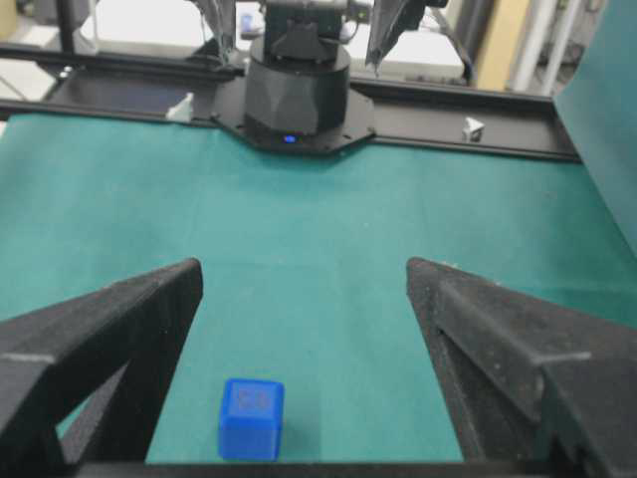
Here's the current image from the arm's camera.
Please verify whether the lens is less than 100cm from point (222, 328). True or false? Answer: true
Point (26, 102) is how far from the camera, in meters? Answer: roughly 0.733m
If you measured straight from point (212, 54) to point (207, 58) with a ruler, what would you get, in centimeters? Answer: roughly 0.9cm
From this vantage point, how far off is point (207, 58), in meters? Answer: roughly 0.851m
